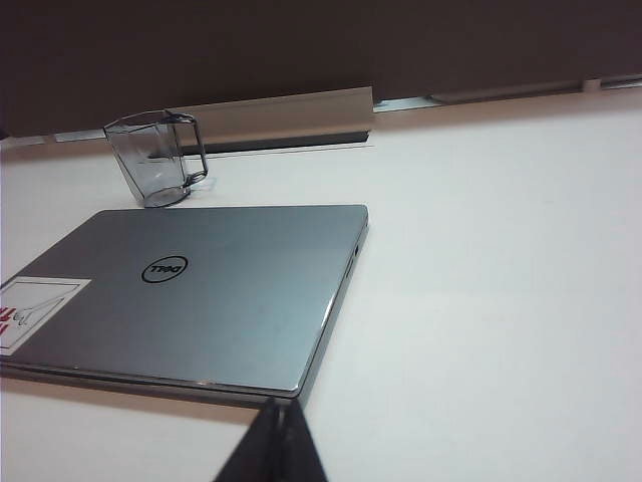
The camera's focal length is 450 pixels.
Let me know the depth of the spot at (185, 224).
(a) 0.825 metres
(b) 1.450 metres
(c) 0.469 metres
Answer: c
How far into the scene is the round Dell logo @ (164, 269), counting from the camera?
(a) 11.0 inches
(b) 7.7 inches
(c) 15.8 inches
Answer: c
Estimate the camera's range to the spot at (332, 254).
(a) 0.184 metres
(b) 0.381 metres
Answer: b
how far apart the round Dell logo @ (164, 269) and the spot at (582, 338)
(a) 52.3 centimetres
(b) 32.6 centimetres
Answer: b
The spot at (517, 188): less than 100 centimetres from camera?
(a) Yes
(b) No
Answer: a
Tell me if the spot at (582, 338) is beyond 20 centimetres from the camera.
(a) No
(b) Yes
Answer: b
